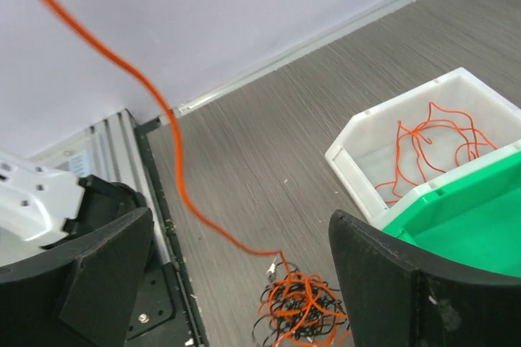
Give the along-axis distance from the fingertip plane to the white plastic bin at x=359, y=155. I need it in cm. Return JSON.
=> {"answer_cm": 20.4}
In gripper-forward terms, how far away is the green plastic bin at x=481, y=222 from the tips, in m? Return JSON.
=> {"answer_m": 0.096}
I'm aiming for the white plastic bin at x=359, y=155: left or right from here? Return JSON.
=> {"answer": "right"}
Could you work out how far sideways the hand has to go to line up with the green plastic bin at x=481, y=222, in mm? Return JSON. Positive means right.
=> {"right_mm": 261}
